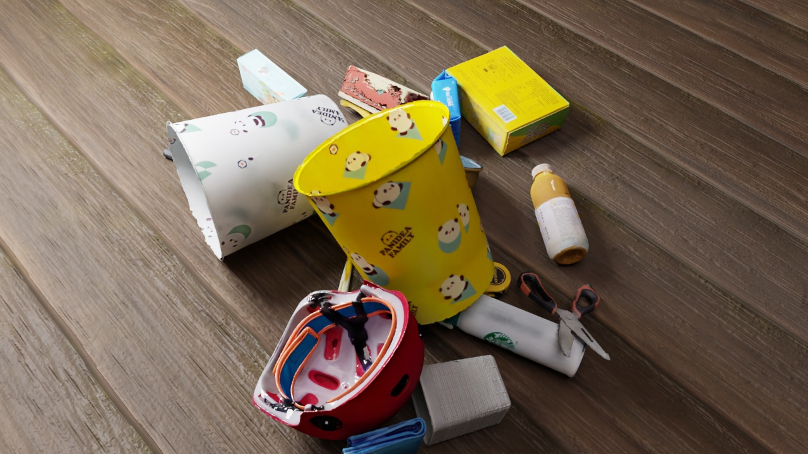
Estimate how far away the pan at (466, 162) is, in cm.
104.9
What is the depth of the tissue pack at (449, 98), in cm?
111.4
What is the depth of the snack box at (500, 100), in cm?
115.8
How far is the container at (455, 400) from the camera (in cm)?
79.8
